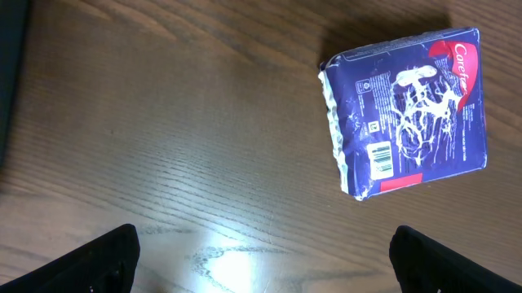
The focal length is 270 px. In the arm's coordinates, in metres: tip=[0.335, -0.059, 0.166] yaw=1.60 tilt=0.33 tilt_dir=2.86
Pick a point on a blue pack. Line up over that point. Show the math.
Blue pack: pixel (403, 82)
Spot straight below the gripper: (243, 155)
Offset right in the image ≈ 0.124 m
Offset up in the image ≈ 0.069 m
Image right, in the arm's axes = (cos(yaw), sin(yaw)) = (cos(1.60), sin(1.60)) = (-0.029, 1.000)
Image up, in the arm's axes = (-sin(yaw), cos(yaw)) = (-1.000, -0.029)
Move = offset right * image right + offset up * image up = 0.124 * (-0.029, 1.000) + 0.069 * (-1.000, -0.029) = (-0.073, 0.122) m
Goal = tip + move = (0.335, -0.059) + (-0.073, 0.122) = (0.262, 0.063) m
Length of the move = sqrt((-0.073)^2 + 0.122^2) = 0.142 m
Lined up already (within 0.02 m)? 0.142 >= 0.02, so no
